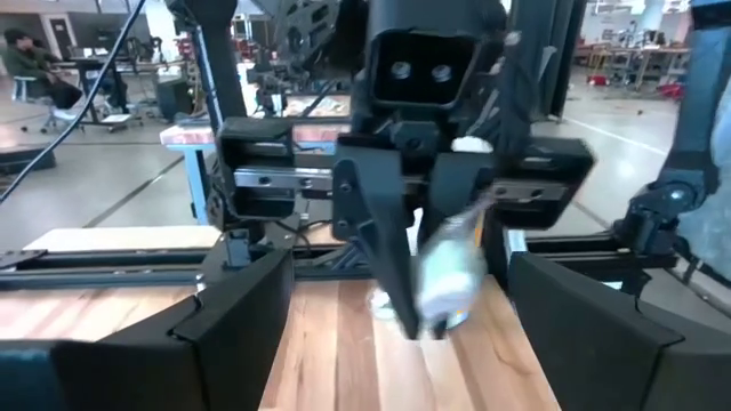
In this picture, how far from the camera is the spot at [603, 249]?
Answer: The z-distance from the camera to the spot at [603, 249] is 22.7 in.
distance camera the spot at [408, 357]
Answer: The range from the camera to the spot at [408, 357] is 16.0 in.
More than 12 in between the camera and the spot at [227, 198]?
Answer: No
